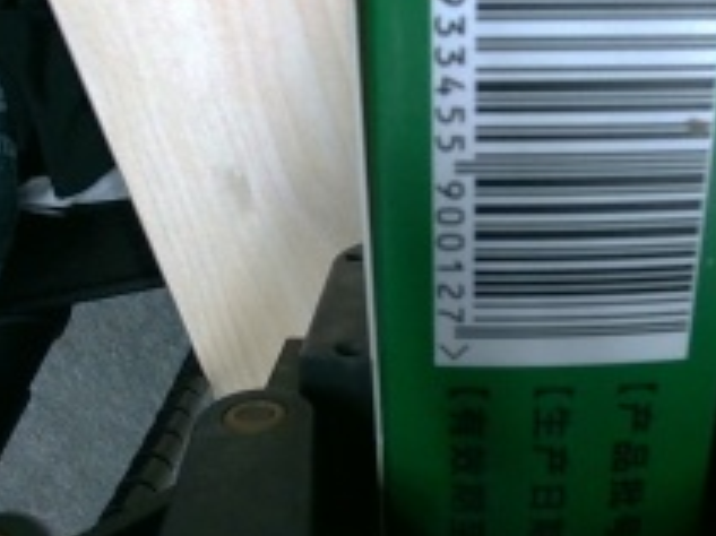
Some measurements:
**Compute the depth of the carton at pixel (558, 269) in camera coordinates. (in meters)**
I'd estimate 0.062 m.

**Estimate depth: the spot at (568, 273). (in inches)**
Depth: 2.5 in.

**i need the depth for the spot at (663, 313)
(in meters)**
Close to 0.063 m.

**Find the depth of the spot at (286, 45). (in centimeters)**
Looks like 20.7 cm.

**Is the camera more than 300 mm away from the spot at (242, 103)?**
no

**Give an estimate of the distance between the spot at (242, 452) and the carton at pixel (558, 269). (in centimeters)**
Roughly 3.4 cm in a straight line.

